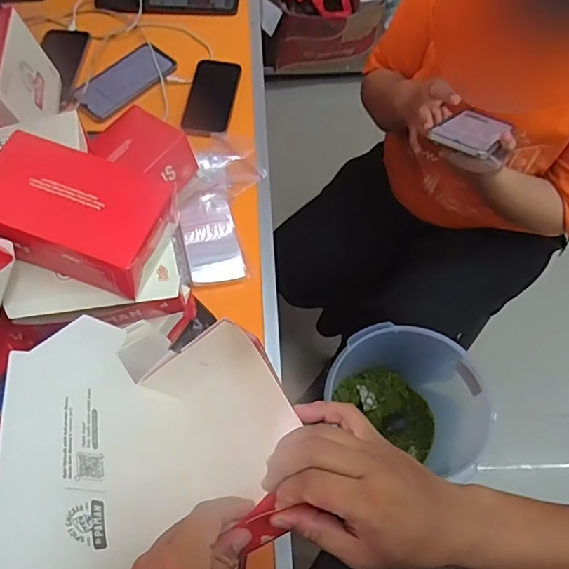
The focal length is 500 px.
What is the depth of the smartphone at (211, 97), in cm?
78.9
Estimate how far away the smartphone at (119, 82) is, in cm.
80.0
